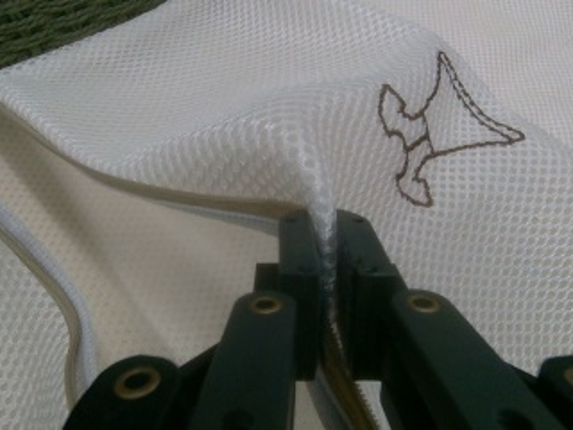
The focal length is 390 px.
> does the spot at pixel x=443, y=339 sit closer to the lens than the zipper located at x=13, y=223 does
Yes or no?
yes
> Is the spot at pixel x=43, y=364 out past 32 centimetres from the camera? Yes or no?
no
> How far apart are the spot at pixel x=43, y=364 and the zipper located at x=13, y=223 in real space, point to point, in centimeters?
It comes to 6 centimetres.
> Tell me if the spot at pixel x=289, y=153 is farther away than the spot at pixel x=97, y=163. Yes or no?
no
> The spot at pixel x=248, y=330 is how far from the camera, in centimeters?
Maybe 6 centimetres.
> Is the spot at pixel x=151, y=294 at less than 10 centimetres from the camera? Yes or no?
no
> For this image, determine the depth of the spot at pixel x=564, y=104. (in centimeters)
Close to 25 centimetres.
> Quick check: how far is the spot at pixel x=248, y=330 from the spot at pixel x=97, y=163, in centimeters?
Just about 12 centimetres.
